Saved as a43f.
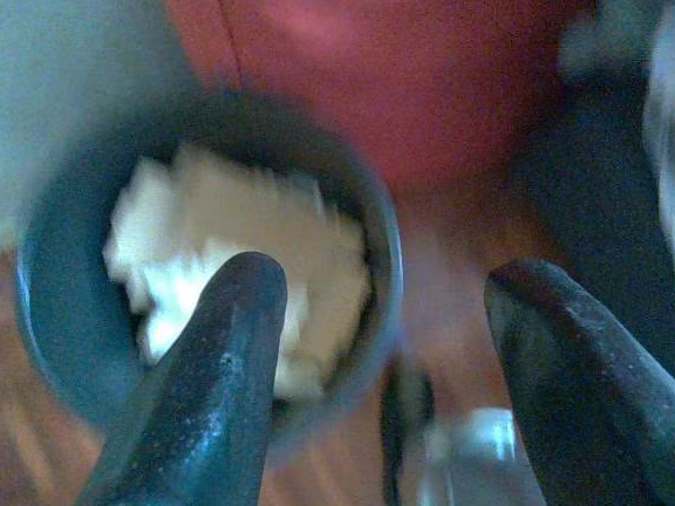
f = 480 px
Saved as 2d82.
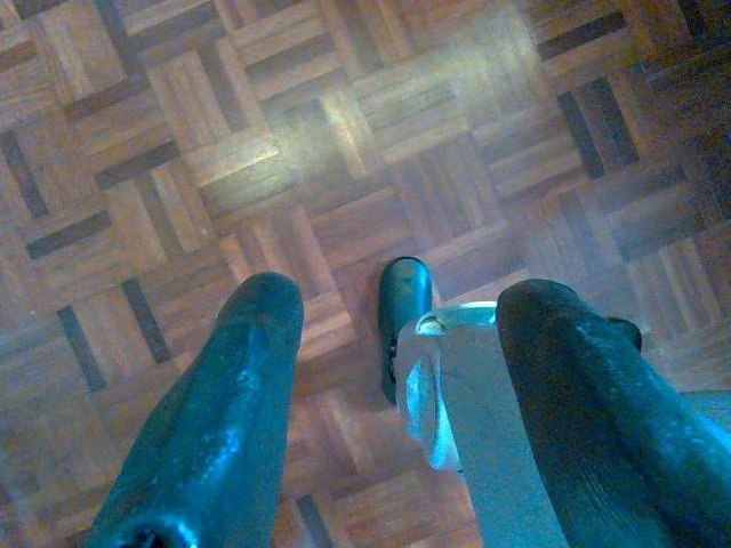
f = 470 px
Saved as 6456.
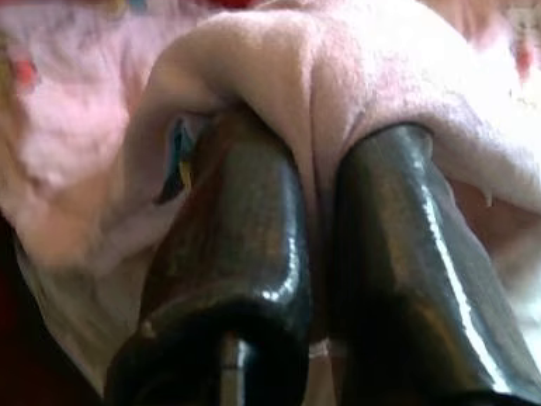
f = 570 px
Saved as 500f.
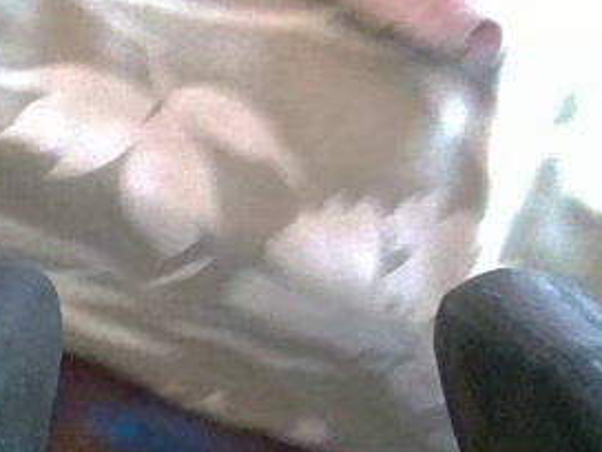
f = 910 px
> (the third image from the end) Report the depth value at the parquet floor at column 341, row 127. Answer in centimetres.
65.0 cm
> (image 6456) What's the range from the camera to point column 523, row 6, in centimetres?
117.9 cm
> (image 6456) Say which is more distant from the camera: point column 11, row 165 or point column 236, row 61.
point column 11, row 165
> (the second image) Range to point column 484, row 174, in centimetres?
65.3 cm
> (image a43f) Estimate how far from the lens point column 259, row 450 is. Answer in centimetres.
7.3 cm
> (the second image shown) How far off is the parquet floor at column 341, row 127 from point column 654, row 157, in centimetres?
44.7 cm
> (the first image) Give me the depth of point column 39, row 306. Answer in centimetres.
36.4 cm
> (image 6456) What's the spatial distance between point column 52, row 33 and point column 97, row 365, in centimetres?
43.3 cm
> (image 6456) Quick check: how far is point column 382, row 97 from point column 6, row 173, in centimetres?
67.4 cm
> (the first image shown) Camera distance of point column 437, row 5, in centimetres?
39.3 cm
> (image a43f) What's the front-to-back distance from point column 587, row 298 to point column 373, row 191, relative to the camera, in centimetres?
35.2 cm
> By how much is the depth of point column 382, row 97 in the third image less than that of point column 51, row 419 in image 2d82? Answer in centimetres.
59.7 cm
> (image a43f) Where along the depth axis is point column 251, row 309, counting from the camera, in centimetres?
7.5 cm
